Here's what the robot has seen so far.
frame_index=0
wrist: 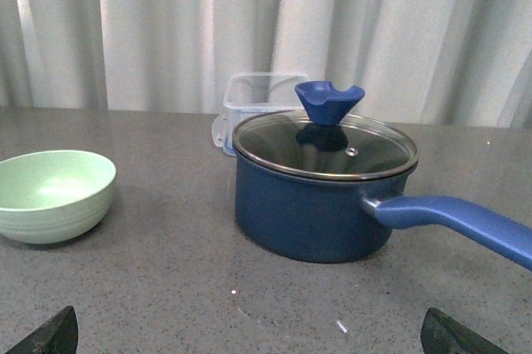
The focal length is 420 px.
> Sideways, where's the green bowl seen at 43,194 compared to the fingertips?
19.0 cm left
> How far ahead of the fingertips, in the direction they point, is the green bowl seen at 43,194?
34.1 cm
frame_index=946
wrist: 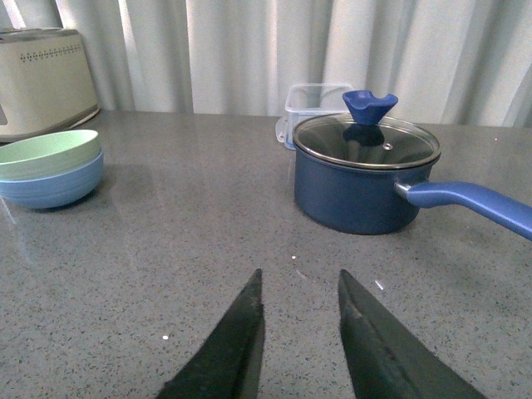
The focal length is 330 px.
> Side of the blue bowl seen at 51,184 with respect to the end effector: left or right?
left
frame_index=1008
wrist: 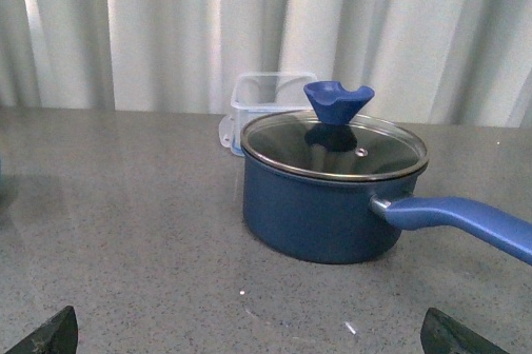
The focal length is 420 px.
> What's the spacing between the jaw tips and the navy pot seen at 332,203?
26.5 cm
